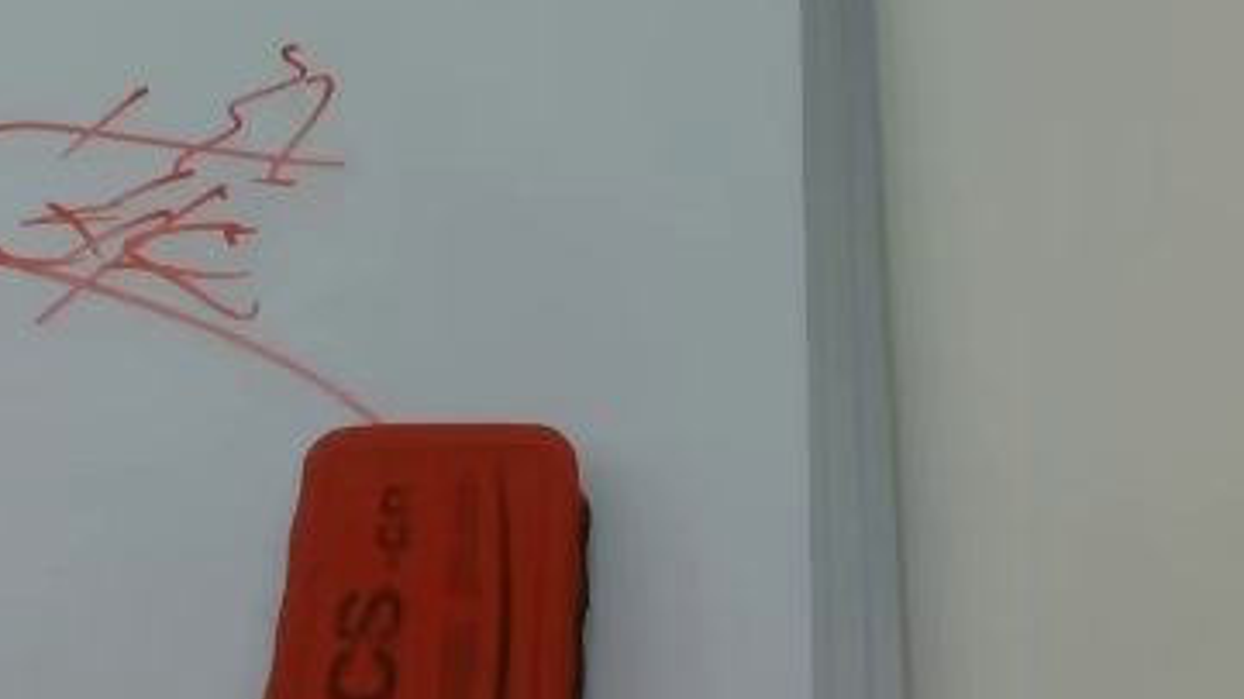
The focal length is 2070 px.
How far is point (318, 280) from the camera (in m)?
0.478
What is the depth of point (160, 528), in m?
0.436
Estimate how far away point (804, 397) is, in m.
0.437
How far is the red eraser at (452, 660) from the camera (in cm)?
38.6
